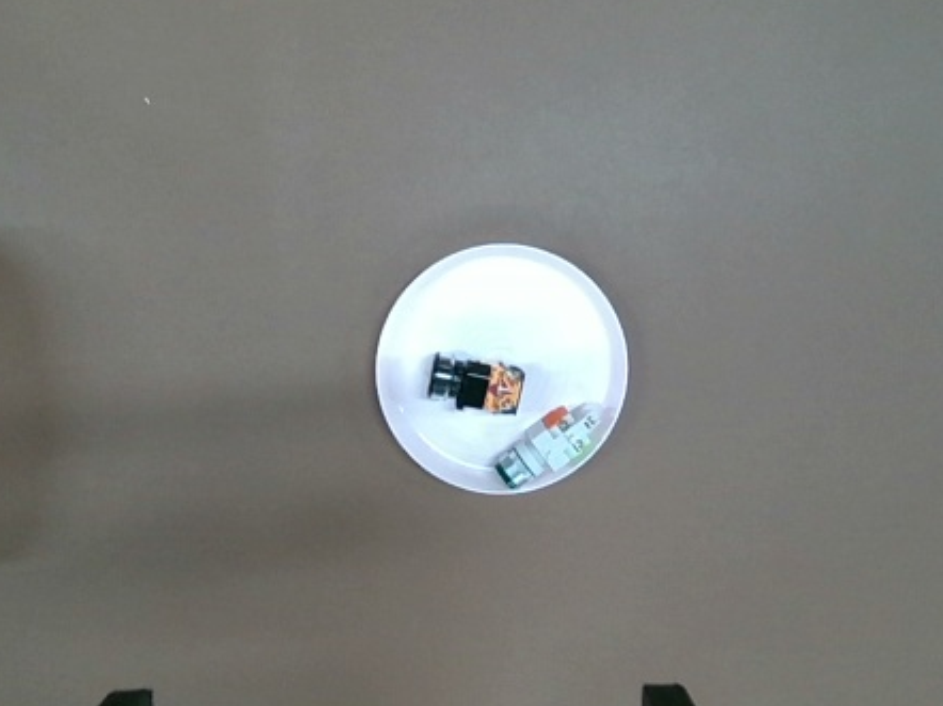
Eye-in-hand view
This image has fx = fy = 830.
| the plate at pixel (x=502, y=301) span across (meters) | 0.184 |
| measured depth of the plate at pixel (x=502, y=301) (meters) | 0.611 |
